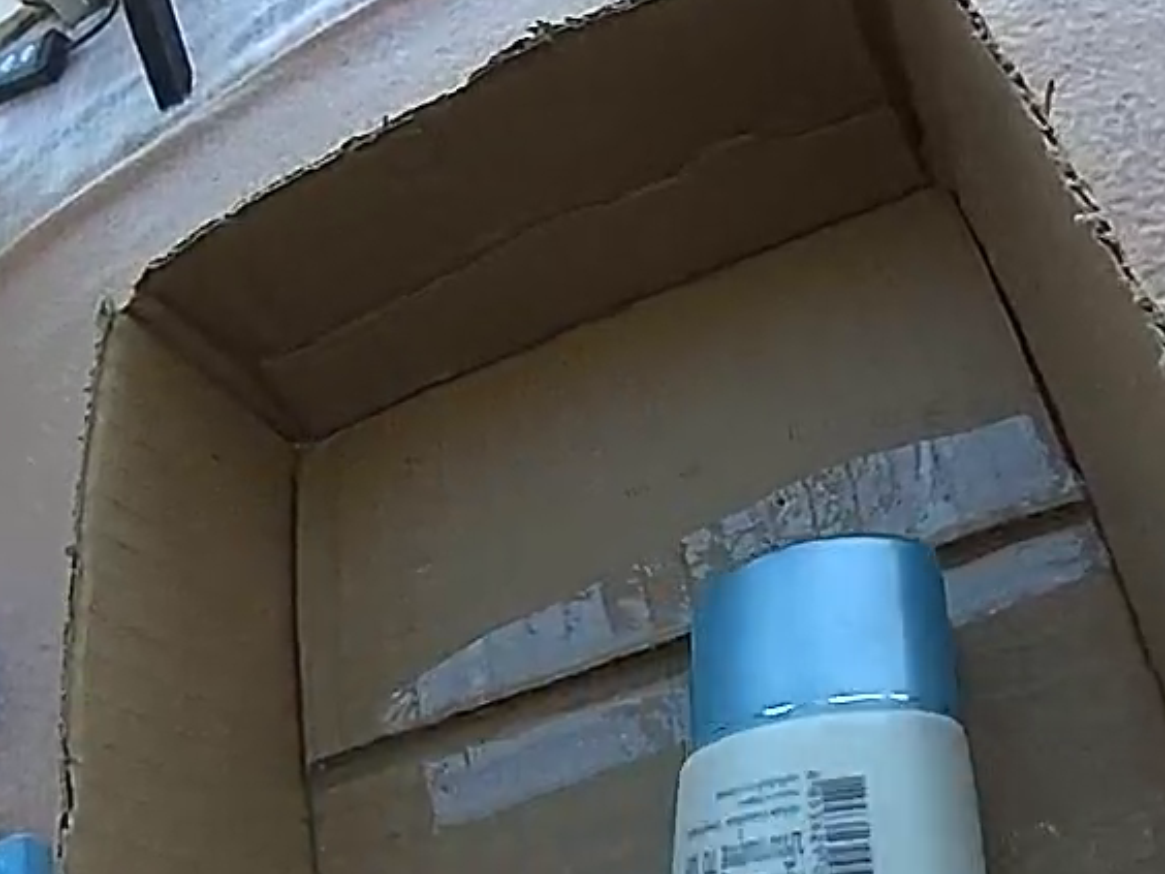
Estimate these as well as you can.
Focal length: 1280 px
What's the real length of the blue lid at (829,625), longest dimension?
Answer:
0.04 m.
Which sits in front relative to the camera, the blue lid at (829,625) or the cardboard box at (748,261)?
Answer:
The blue lid.
